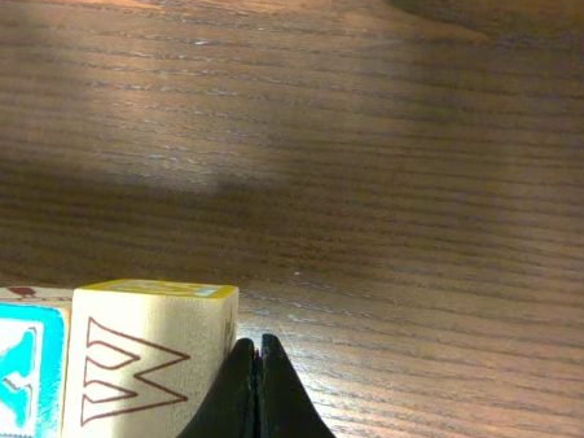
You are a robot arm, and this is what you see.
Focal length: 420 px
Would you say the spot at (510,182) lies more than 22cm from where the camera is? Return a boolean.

False

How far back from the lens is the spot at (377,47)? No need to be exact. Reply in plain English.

Somewhere near 13cm.

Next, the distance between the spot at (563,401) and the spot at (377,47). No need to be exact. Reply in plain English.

~12cm

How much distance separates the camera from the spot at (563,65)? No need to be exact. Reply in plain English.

Depth: 13cm.

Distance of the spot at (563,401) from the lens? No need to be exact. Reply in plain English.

About 14cm.

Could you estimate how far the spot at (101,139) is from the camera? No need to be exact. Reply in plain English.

Approximately 13cm.

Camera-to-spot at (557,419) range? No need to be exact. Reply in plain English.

About 14cm from the camera.

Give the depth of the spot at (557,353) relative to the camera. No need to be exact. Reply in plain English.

Estimated at 14cm.

